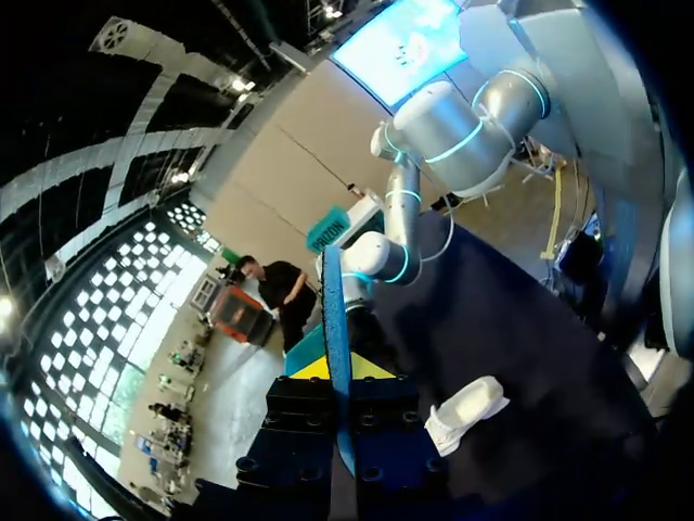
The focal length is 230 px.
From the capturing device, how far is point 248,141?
538.5 centimetres

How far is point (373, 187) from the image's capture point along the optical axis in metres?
2.14

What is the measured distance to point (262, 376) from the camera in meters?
3.08

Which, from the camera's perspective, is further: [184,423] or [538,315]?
[184,423]

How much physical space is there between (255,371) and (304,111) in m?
3.73

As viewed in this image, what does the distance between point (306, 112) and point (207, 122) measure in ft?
16.10

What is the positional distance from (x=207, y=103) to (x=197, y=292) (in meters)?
4.54

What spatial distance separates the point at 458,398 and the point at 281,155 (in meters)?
2.24

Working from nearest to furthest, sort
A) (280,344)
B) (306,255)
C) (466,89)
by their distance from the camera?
1. (466,89)
2. (306,255)
3. (280,344)

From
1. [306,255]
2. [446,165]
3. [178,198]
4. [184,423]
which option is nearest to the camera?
[446,165]

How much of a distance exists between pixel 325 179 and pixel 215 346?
229.48 inches

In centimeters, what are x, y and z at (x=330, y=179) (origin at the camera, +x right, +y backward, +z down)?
(-14.6, -210.1, -83.2)

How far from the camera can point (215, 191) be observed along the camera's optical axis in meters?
6.16

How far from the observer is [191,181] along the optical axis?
5711 mm

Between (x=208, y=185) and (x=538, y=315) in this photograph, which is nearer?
(x=538, y=315)

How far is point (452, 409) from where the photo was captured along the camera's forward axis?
39.6 cm

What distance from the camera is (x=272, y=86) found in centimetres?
441.7

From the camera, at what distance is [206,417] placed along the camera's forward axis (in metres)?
3.80

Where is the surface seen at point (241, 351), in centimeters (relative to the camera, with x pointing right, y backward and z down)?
(-220.1, -426.7, 180.0)

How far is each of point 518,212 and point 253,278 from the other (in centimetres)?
246.0

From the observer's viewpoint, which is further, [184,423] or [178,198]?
[178,198]

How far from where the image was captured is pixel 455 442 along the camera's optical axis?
0.37m

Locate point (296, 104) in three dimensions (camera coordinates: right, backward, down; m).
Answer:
(-0.436, -1.652, -1.442)
